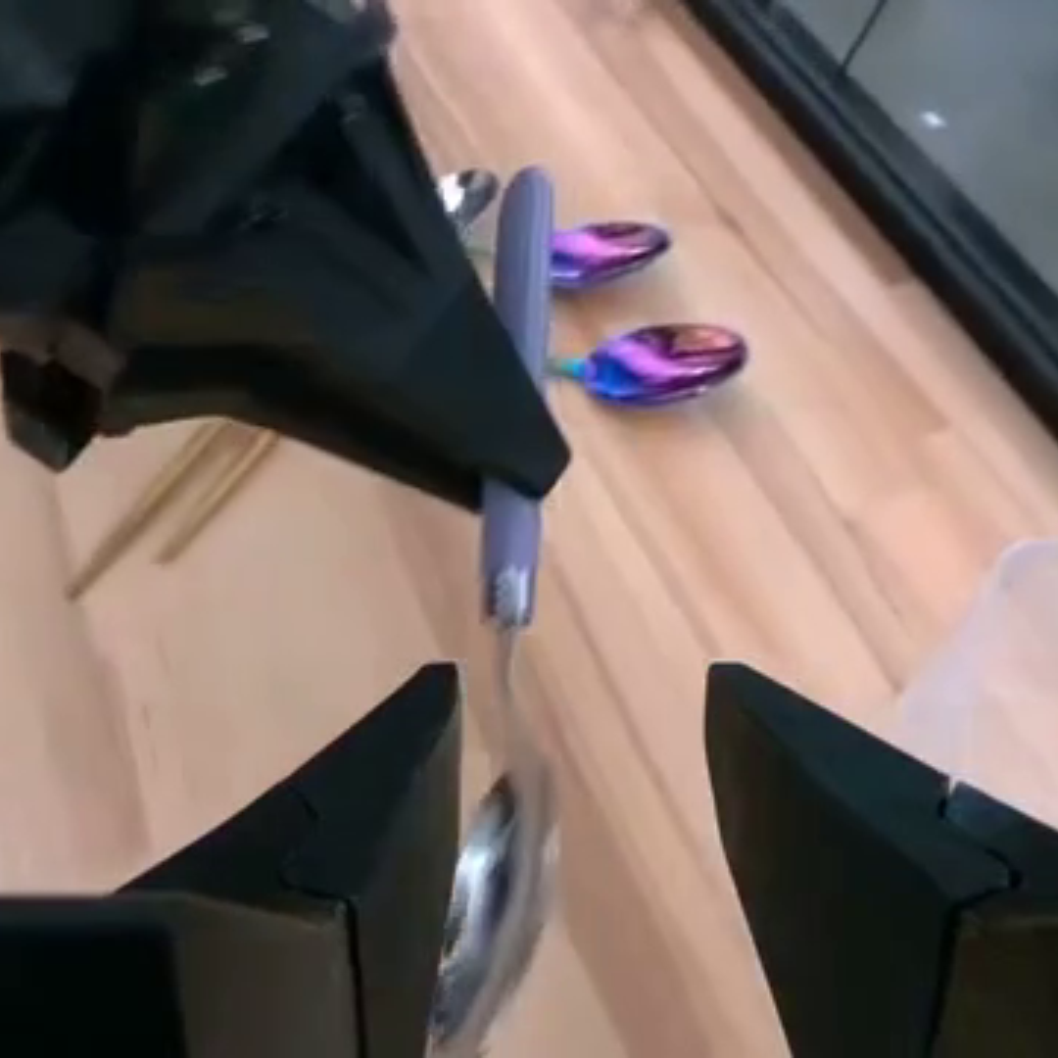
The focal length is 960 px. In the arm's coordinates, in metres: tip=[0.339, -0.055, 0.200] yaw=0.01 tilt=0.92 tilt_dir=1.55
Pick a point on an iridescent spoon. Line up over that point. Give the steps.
Iridescent spoon: pixel (668, 362)
Going straight down, the gripper lands at: (515, 968)
Offset right in the image ≈ 0.060 m
Offset up in the image ≈ 0.219 m
Image right, in the arm's axes = (cos(yaw), sin(yaw)) = (cos(0.01), sin(0.01)) = (1.000, 0.010)
Image up, in the arm's axes = (-sin(yaw), cos(yaw)) = (-0.010, 1.000)
Move = offset right · image right + offset up · image up = 0.060 · (1.000, 0.010) + 0.219 · (-0.010, 1.000) = (0.058, 0.220) m
New position = tip + move = (0.339, -0.055) + (0.058, 0.220) = (0.397, 0.165) m
Length of the move = √(0.058² + 0.220²) = 0.228 m
Already lined up (within 0.02 m)? 0.228 ≥ 0.02, so no
